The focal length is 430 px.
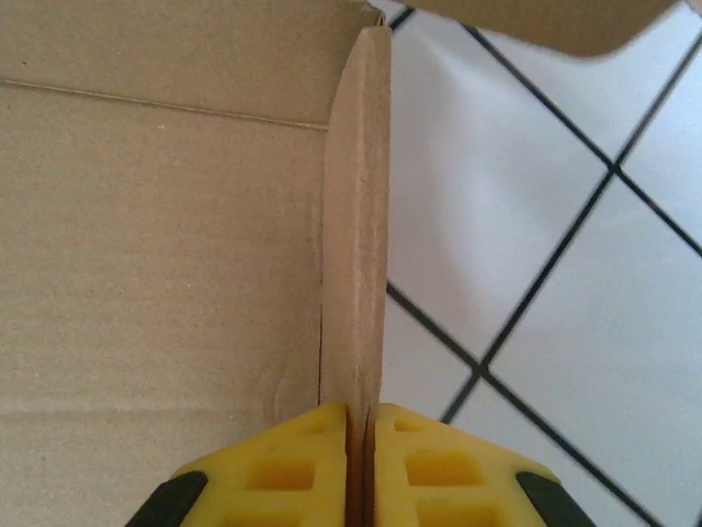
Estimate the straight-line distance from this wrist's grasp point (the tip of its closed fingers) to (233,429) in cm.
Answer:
4.5

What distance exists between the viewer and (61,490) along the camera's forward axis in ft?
0.357

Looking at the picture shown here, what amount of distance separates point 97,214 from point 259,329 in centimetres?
5.5

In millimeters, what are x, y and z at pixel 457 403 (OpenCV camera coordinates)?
(34, 43, 138)

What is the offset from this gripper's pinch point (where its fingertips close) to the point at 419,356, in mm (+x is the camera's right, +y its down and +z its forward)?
(20, -6, 45)

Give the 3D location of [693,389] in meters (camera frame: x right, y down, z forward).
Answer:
(0.129, 0.046, 0.161)

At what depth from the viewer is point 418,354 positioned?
138 millimetres

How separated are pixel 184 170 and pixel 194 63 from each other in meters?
0.034

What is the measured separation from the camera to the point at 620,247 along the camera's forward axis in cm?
16.4

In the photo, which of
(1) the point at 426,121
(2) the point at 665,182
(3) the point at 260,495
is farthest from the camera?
(2) the point at 665,182

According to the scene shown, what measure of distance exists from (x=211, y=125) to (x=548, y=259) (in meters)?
0.123

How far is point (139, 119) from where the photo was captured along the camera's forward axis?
12.6 centimetres

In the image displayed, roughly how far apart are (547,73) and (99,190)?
166 millimetres

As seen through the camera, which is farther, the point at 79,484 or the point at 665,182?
the point at 665,182

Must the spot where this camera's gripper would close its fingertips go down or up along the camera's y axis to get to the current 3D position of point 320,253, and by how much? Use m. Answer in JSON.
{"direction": "up", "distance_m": 0.039}

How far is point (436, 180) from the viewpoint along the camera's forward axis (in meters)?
0.150

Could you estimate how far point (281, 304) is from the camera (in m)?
0.128

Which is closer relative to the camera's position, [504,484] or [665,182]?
[504,484]

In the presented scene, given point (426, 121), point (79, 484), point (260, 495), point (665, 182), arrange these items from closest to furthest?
point (260, 495) < point (79, 484) < point (426, 121) < point (665, 182)

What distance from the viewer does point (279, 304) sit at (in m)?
0.128

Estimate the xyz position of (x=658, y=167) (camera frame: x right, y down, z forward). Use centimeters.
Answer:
(12.6, -4.1, 17.6)

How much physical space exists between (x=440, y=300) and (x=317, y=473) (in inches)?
3.47

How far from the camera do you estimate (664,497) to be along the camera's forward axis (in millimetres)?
150

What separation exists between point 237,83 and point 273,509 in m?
0.120

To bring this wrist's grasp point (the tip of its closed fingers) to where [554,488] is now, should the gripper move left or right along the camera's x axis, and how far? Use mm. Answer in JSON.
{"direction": "right", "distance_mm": 26}

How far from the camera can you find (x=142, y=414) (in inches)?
4.55

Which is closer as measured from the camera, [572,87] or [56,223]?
[56,223]
